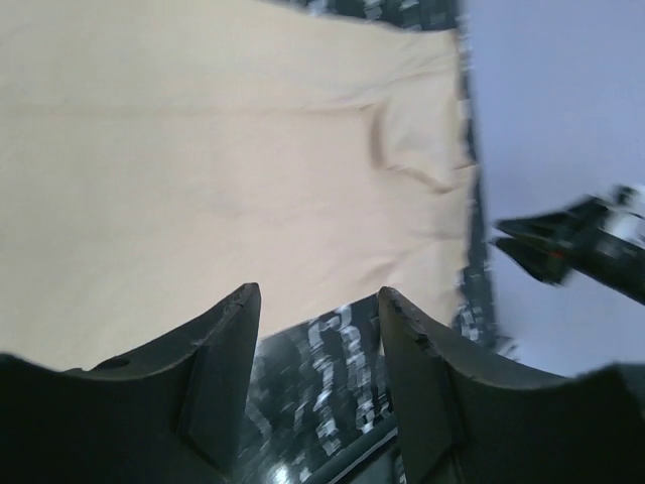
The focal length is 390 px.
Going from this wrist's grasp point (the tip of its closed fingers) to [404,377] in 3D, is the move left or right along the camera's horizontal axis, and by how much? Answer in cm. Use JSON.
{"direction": "right", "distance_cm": 2.4}

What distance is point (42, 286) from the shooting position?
271 millimetres

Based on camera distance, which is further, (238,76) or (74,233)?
(238,76)

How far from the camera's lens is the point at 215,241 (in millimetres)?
356

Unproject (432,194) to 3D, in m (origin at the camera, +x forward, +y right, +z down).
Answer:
(0.588, 0.163, -0.077)

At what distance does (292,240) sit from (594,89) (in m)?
0.54

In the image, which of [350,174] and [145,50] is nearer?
[145,50]

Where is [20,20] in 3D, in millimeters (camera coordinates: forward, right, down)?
(265, -206, -153)

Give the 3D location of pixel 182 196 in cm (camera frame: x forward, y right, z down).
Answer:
(33.7, -12.1, -4.3)

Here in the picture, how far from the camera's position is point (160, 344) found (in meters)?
0.09

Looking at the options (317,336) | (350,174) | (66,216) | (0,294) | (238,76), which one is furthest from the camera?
(350,174)

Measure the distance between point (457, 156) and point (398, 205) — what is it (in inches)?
7.15

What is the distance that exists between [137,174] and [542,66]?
0.65 m

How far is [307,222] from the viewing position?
1.403 ft

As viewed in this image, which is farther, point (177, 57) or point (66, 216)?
point (177, 57)

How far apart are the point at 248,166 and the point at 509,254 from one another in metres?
0.36

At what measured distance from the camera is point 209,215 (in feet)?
1.16

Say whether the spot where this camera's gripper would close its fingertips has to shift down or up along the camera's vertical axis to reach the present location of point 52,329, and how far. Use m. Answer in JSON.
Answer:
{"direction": "down", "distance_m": 0.040}

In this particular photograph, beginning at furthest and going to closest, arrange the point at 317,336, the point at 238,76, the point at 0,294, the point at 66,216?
1. the point at 317,336
2. the point at 238,76
3. the point at 66,216
4. the point at 0,294

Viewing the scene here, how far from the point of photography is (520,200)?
71.2 cm

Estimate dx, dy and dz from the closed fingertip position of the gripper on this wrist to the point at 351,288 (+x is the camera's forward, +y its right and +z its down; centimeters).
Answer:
(32.3, 3.4, 3.2)

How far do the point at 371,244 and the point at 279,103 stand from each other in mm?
201

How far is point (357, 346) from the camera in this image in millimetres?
481

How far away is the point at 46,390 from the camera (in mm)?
41

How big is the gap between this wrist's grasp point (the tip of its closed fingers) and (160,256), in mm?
220

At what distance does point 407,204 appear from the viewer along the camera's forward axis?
1.789 ft

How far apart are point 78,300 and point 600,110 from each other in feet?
2.39
